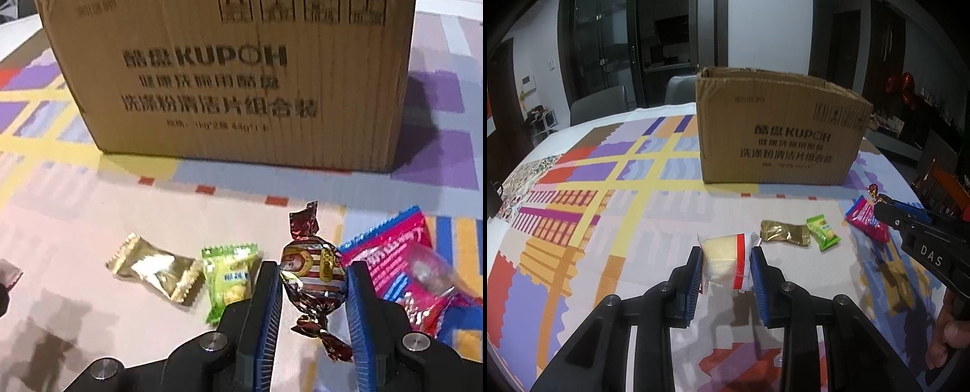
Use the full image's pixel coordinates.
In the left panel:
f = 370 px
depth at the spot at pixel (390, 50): 15.7 cm
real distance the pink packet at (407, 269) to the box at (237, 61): 13.8 cm
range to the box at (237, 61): 18.9 cm
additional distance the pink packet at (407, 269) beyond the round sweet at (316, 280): 4.5 cm
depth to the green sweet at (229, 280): 18.6 cm
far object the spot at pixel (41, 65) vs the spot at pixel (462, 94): the spot at pixel (41, 65)
